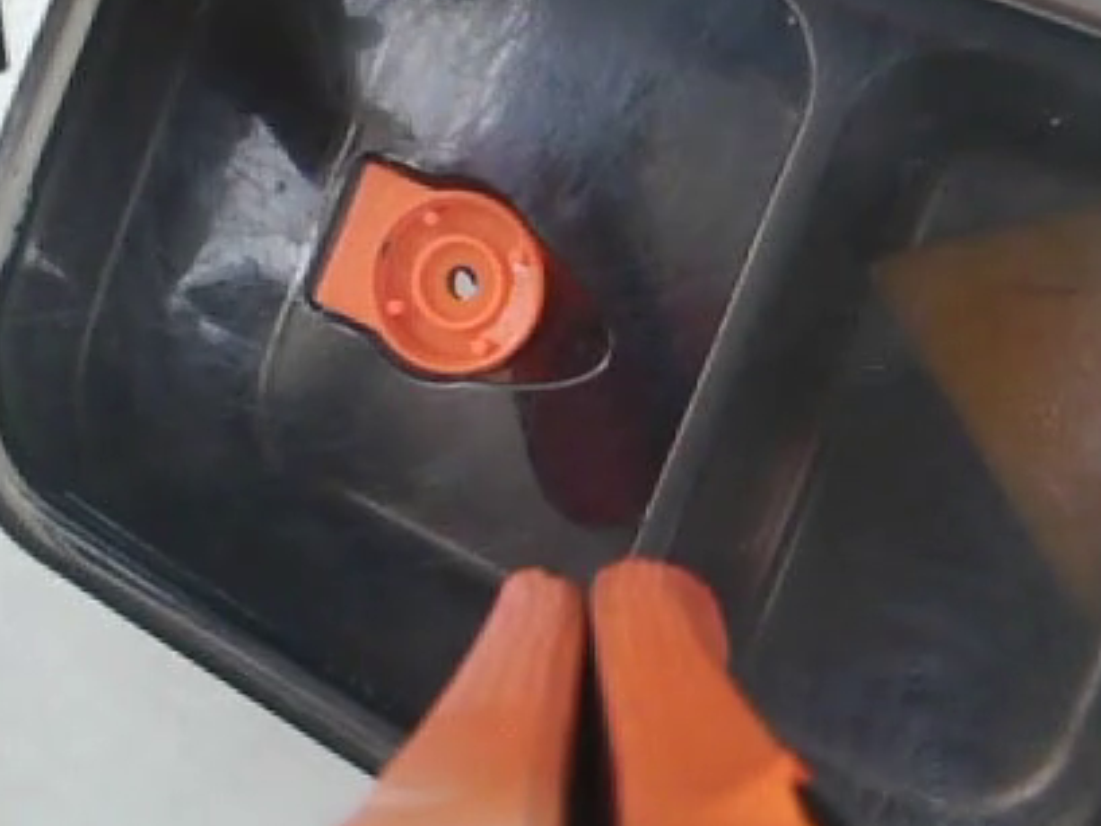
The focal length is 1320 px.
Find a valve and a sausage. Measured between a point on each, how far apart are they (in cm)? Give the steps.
Valve: at (437, 273), depth ≈ 22.9 cm
Sausage: at (598, 456), depth ≈ 27.6 cm
Offset across the image ≈ 4.6 cm
Depth offset = 27.6 − 22.9 = 4.7 cm
Straight-line distance = √(offset across the image² + depth offset²) = √(4.6² + 4.7²) = 6.6 cm
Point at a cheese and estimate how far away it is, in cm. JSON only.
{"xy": [1061, 359], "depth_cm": 24.3}
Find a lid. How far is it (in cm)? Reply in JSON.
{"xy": [631, 211], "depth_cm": 28.0}
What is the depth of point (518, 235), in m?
0.225
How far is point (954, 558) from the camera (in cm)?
25.1
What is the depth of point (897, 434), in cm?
25.7
